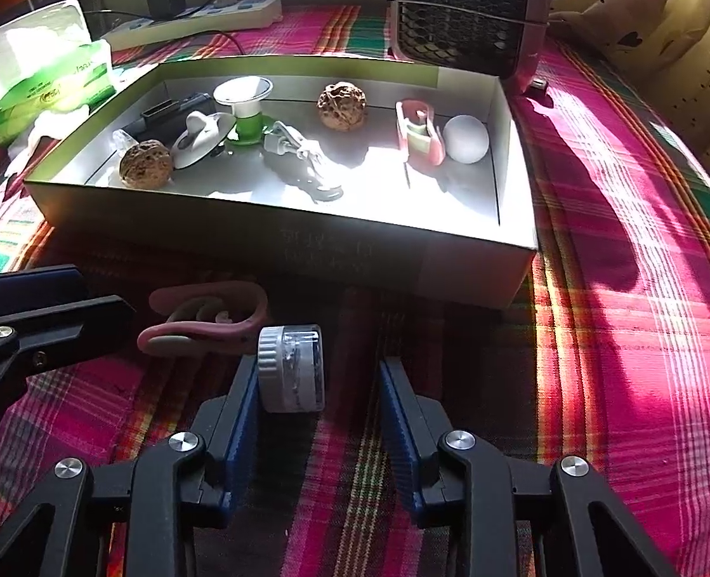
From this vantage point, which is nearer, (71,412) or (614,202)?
(71,412)

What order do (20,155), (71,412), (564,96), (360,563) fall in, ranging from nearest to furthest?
(360,563) < (71,412) < (20,155) < (564,96)

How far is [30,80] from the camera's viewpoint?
235mm

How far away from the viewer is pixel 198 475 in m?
0.071

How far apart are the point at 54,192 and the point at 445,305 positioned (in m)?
0.187

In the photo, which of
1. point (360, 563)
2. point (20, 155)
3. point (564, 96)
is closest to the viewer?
point (360, 563)

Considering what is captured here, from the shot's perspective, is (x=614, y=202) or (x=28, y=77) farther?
(x=28, y=77)

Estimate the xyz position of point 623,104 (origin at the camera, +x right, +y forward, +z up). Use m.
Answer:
(0.268, 0.283, 0.171)

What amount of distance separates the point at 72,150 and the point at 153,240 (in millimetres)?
95

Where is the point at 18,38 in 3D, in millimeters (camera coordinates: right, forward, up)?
(-301, 196, 227)

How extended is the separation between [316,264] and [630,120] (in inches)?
12.60

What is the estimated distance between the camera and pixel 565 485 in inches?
2.56

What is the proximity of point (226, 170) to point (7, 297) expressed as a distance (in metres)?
0.130

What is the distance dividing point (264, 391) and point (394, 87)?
0.198 meters

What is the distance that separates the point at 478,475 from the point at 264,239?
0.107 meters

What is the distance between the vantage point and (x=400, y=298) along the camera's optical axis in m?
0.150

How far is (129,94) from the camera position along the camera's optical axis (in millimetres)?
207

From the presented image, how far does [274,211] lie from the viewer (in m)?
0.127

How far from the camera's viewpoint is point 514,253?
0.390 feet

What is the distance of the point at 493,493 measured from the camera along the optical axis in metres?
0.066

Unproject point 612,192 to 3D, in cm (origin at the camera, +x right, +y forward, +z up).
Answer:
(15.9, 19.6, 5.6)

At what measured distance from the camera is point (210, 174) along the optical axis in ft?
0.631

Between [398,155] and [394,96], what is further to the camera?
[394,96]
